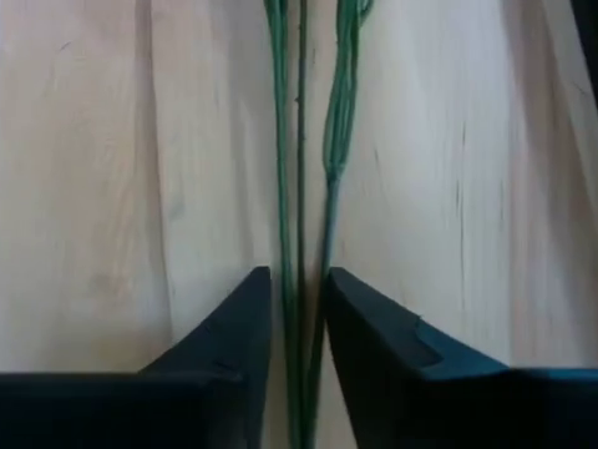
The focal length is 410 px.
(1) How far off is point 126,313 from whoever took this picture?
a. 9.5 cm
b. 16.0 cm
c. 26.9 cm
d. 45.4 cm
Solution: a
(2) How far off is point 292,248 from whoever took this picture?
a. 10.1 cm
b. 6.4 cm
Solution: a
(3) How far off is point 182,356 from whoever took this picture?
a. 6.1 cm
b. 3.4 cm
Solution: a
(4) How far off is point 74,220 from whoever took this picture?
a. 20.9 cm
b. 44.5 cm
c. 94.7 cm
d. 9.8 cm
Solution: d
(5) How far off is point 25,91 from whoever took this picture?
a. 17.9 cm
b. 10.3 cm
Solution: b
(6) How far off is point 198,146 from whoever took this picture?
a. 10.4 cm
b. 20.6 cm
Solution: a
